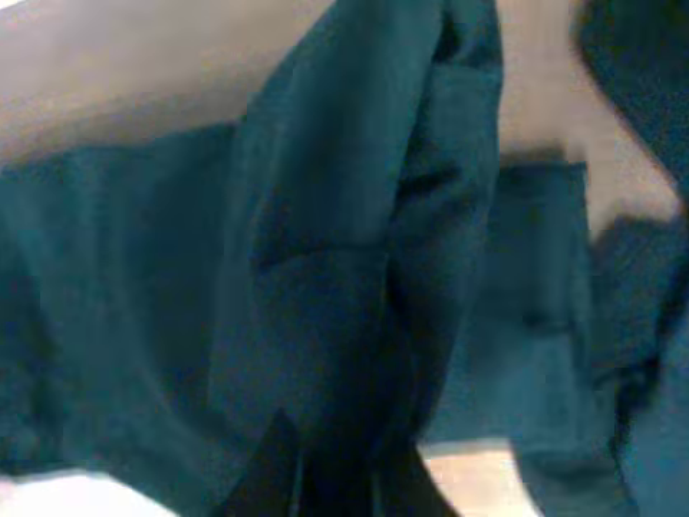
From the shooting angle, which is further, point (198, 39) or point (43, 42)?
point (43, 42)

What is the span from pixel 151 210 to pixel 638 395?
0.344 m

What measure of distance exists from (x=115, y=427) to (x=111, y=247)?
141 millimetres

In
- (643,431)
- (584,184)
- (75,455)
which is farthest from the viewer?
(75,455)

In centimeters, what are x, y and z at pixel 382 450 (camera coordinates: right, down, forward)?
(0.6, 2.9, 7.1)

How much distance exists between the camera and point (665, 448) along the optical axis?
25.8cm

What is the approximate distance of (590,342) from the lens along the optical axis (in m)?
0.273

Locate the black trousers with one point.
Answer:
(353, 246)

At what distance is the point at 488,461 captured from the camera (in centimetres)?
30.2

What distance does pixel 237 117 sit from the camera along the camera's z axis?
0.382m

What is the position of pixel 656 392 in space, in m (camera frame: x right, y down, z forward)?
(0.174, 0.075, 0.261)

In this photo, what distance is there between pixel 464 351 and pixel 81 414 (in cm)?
31.5

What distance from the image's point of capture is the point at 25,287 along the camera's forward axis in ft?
1.367

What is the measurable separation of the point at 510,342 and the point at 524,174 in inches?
4.23

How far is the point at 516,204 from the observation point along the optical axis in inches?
11.52

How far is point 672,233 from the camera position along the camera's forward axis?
0.275 m

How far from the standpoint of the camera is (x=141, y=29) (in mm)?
422

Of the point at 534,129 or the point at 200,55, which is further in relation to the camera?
the point at 200,55
